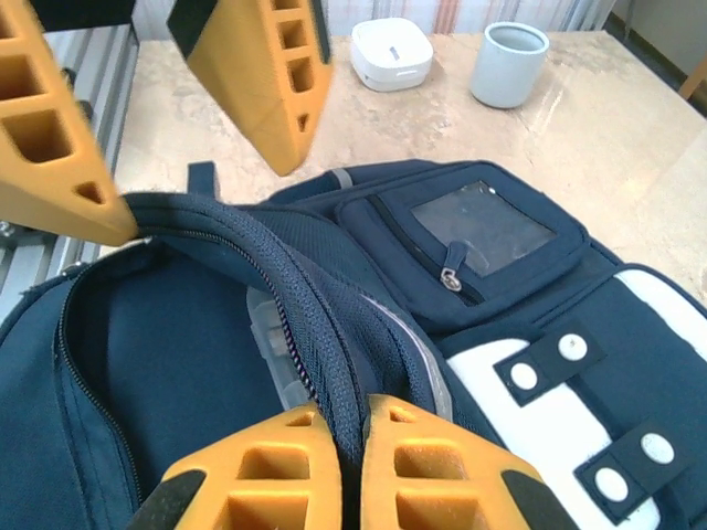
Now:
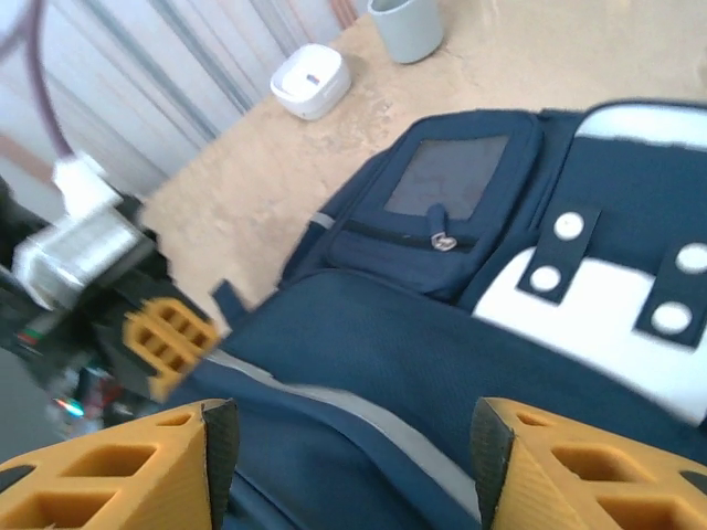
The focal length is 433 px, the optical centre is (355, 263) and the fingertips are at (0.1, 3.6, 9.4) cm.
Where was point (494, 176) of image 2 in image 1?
[524, 258]
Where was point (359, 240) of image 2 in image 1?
[375, 219]
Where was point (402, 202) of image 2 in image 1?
[431, 218]
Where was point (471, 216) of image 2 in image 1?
[486, 277]
